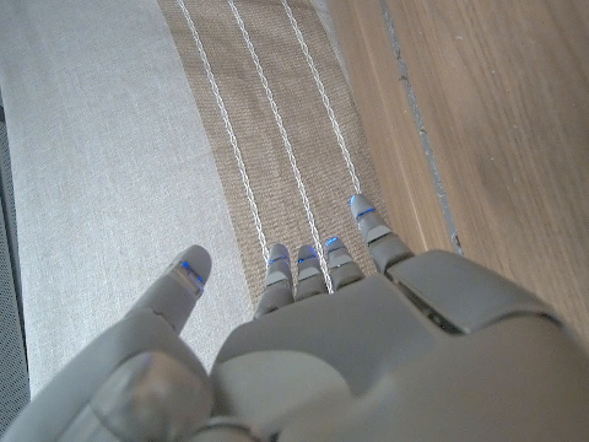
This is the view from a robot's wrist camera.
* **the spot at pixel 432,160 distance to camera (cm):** 28.0
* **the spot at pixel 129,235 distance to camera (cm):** 58.8
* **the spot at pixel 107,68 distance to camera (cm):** 66.3
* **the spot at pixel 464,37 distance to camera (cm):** 18.5
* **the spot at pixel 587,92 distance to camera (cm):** 11.7
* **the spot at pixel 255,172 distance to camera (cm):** 56.6
